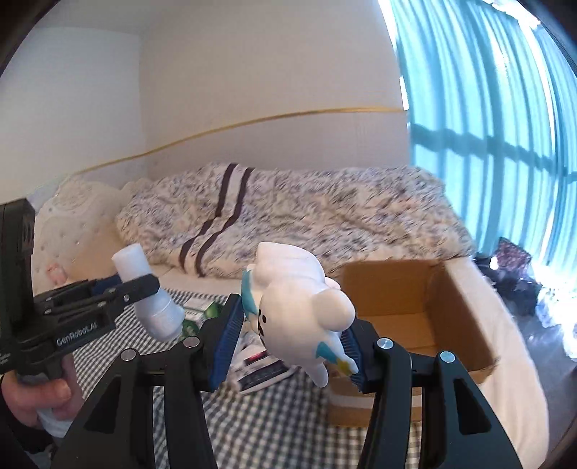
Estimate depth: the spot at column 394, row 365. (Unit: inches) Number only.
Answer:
2.5
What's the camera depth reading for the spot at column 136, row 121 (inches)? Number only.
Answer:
56.0
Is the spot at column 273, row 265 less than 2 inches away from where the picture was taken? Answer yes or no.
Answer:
No
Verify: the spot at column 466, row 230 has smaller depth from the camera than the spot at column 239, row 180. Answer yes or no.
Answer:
Yes
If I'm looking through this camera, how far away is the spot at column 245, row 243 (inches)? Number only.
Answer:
32.3
